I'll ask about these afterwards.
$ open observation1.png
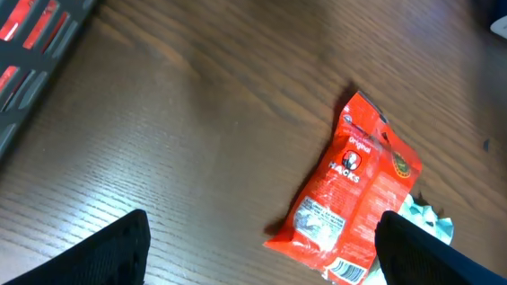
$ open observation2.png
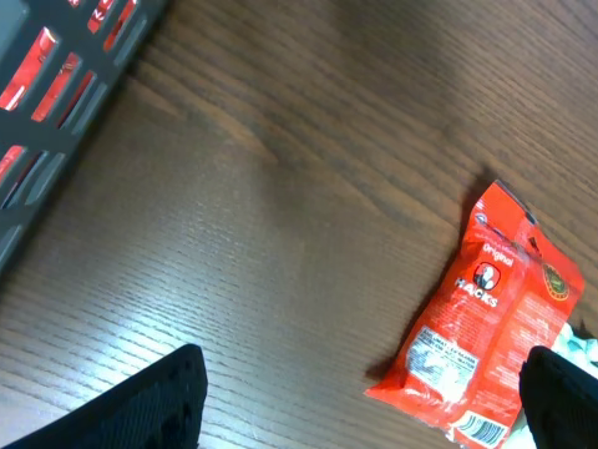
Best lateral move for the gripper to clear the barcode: left.
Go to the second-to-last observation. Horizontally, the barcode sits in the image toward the right.
